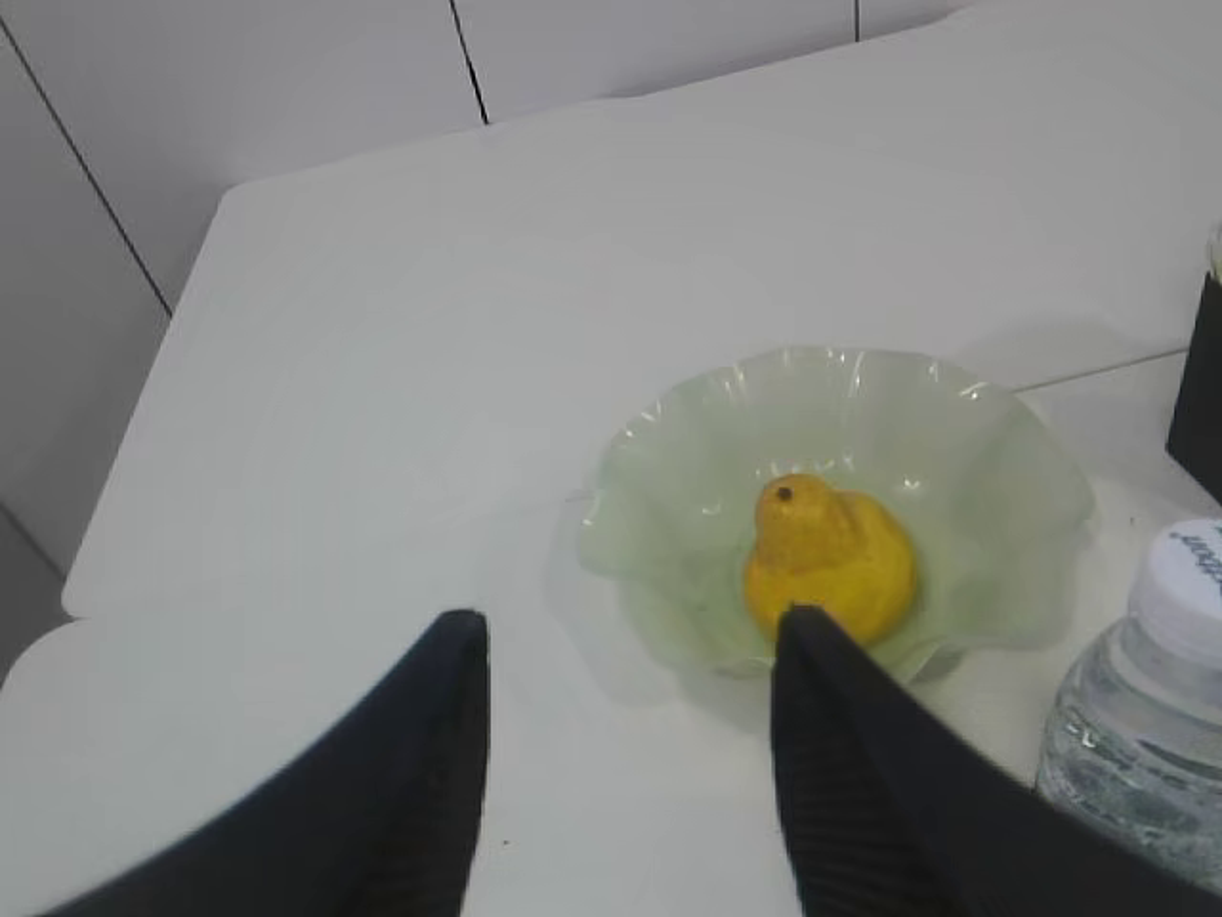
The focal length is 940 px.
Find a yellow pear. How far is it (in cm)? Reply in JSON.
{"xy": [831, 558], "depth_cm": 38.0}
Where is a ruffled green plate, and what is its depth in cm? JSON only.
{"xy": [955, 409], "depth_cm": 46.3}
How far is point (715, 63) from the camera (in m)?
0.991
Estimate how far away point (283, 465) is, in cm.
60.3
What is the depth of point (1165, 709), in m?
0.224
